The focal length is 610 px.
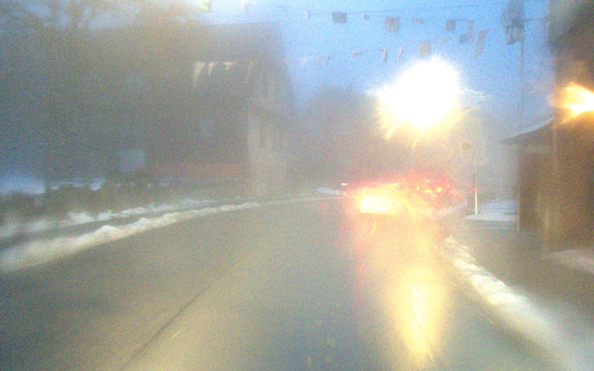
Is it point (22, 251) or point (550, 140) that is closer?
point (22, 251)

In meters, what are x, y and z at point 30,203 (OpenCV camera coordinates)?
(-6.04, 0.40, 14.03)

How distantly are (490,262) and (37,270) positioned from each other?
751 cm

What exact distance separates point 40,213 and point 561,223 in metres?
12.1

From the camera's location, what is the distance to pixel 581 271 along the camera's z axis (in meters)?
9.76

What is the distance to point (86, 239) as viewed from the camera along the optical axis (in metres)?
12.1

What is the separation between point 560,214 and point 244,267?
829cm

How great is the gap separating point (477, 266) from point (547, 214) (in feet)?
26.1

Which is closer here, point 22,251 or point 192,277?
point 192,277

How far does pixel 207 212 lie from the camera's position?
2017 centimetres

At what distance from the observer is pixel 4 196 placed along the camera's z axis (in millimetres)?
13779

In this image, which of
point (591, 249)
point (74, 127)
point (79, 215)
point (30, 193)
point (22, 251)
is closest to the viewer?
point (22, 251)

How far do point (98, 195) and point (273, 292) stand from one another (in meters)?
11.1

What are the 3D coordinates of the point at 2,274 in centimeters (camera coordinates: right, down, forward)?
(-428, 123, 902)

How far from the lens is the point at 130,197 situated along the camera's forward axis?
19129 millimetres

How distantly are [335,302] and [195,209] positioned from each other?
42.3 ft

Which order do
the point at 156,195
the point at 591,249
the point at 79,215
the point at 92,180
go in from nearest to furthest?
the point at 591,249 < the point at 79,215 < the point at 92,180 < the point at 156,195

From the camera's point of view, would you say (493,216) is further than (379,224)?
Yes

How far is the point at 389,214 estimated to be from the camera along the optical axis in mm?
21956

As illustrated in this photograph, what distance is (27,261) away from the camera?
957 centimetres

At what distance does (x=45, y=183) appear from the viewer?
17.1 m

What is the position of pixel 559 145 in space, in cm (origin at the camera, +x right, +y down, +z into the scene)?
(627, -92, 1433)

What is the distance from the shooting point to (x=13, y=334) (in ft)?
18.7
